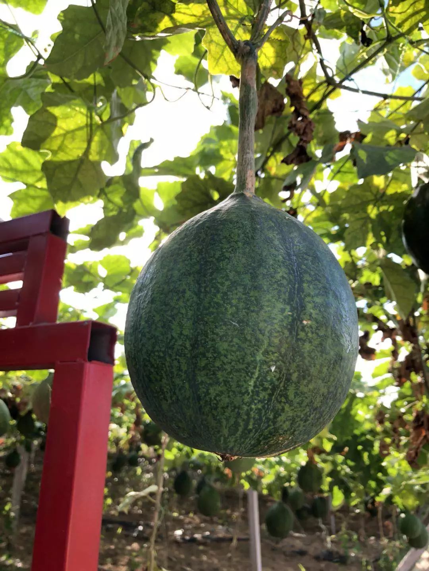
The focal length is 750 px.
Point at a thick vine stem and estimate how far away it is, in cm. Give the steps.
Pixel: (246, 118)
Opposite edges: (245, 192), (249, 41)
Apparent size = √((249 − 245)² + (192 − 41)²) = 151 px
Actual size ≈ 6.6 cm
Distance = focal length × actual size ÷ apparent size = 750 × 6.6 ÷ 151 = 32.8 cm
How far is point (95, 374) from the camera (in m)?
0.455
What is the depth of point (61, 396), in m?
0.450
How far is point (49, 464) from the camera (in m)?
0.439
